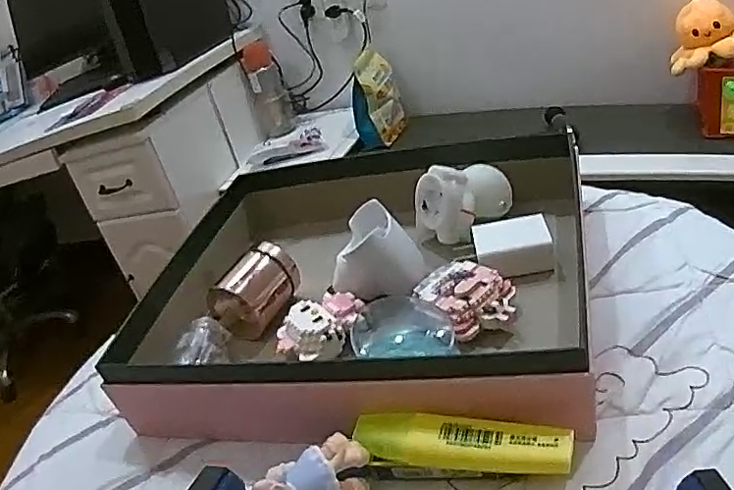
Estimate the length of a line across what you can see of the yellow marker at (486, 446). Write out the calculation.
Physical size ≈ 10.1 cm
Edges: (353, 433), (572, 455)
Size in pixels = sqrt((572 - 353)^2 + (455 - 433)^2) = 220 px
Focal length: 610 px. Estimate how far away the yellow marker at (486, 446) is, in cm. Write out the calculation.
Distance = focal length * physical size / size in pixels = 610 * 10.1 / 220 = 28.0 cm
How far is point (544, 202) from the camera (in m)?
0.449
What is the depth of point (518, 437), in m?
0.264
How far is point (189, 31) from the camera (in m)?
1.231
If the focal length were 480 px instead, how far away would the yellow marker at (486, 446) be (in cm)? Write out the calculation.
Distance = focal length * physical size / size in pixels = 480 * 10.1 / 220 = 22.0 cm
